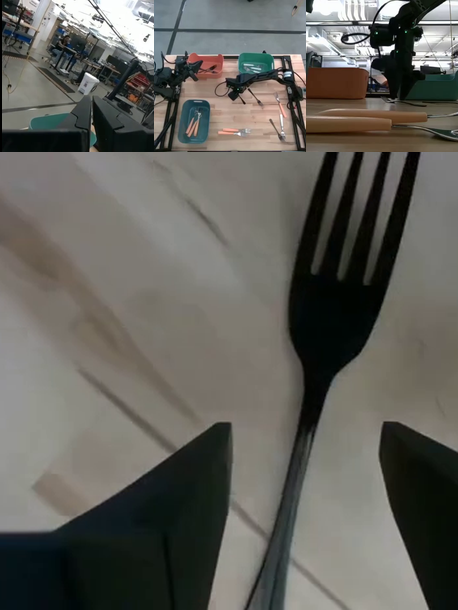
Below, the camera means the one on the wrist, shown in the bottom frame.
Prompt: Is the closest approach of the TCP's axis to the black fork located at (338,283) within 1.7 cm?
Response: No.

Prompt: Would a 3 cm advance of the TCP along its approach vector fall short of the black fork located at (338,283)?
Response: No.

